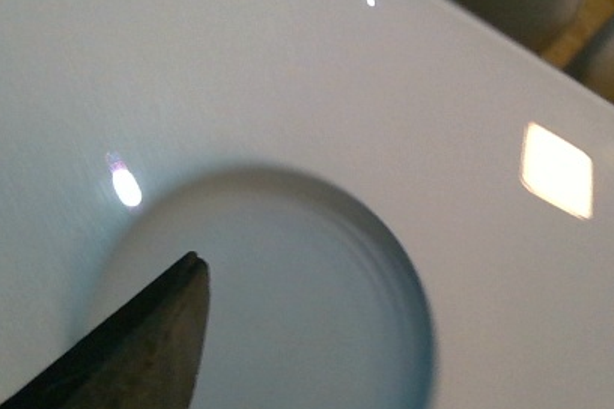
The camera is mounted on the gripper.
<question>tcp to the plate near 285,340 along the approach axis, how far
No need to be exact.</question>
<answer>about 16 cm</answer>
<question>how far left or right do the fingers have to go to be in line with the plate near 285,340
No need to be exact.</question>
<answer>left 5 cm</answer>
<question>Wrist camera view: which way, up or down, to aim the gripper at the plate near 285,340?</question>
<answer>down</answer>
